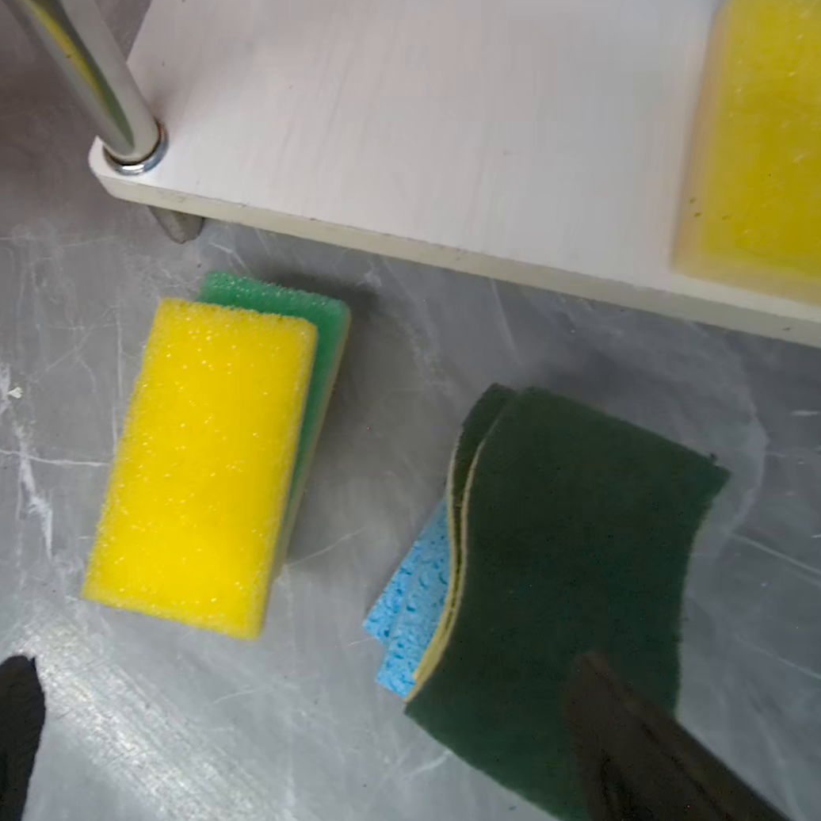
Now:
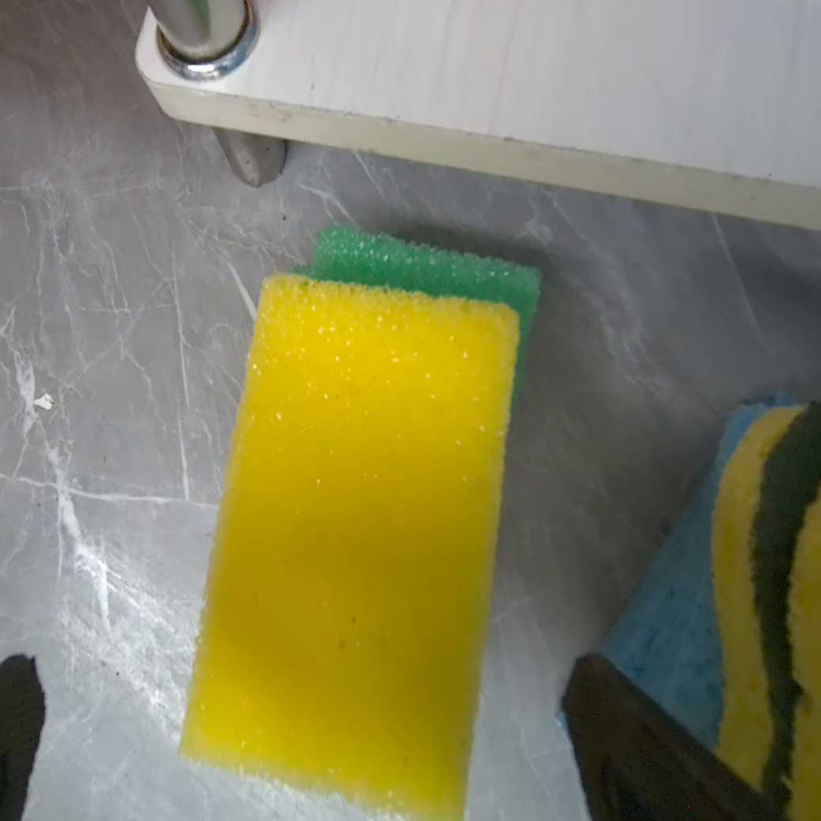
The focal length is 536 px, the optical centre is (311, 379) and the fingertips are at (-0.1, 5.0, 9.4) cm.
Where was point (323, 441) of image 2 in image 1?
[186, 400]
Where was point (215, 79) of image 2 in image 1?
[138, 175]
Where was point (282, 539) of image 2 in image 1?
[155, 460]
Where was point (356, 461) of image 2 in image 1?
[205, 413]
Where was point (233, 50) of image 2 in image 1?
[150, 158]
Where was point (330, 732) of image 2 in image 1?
[175, 577]
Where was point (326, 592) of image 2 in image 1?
[180, 493]
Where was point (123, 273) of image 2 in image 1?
[81, 302]
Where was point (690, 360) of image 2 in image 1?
[469, 370]
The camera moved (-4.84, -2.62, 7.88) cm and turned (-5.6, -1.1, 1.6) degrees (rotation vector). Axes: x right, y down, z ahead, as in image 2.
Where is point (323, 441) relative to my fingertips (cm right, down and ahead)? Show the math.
Same point in image 1: (186, 400)
Lens distortion: small
Corrected for the turn = (186, 400) rotated by (5.6, 1.1, -1.6) degrees = (197, 351)
Shift in x = 197 - 323 = -126 px
Pixels from centre = 197 - 311 = -114 px
Depth = (focal length * move right - pixels from centre * move ahead) / shift = (536 * (-4.84) - (-114) * 7.88) / (-126) = (-2594.24 - (-898.32)) / (-126) = -1695.92 / (-126) = 13.5 cm
Right of the camera ~ 0.3 cm
Down from the camera ~ 1.4 cm
From the fingertips = (right, down, depth) - fingertips = (0.3, 1.4, 13.5) - (-0.1, 5.0, 9.4) = (0.4, -3.6, 4.1) cm
Would closing now pinch that exact spot? no
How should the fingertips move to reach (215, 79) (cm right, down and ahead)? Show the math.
Same point in image 1: (138, 175)
Lens distortion: small
Corrected for the turn = (138, 175) rotated by (5.6, 1.1, -1.6) degrees = (136, 119)
Shift in x = 136 - 215 = -79 px
Pixels from centre = 136 - 311 = -175 px
Depth = (focal length * move right - pixels from centre * move ahead) / shift = (536 * (-4.84) - (-175) * 7.88) / (-79) = (-2594.24 - (-1379)) / (-79) = -1215.24 / (-79) = 15.4 cm
Right of the camera ~ -2.7 cm
Down from the camera ~ -8.1 cm
From the fingertips = (right, down, depth) - fingertips = (-2.7, -8.1, 15.4) - (-0.1, 5.0, 9.4) = (-2.6, -13.1, 6.0) cm
Would closing now pinch that exact spot? no
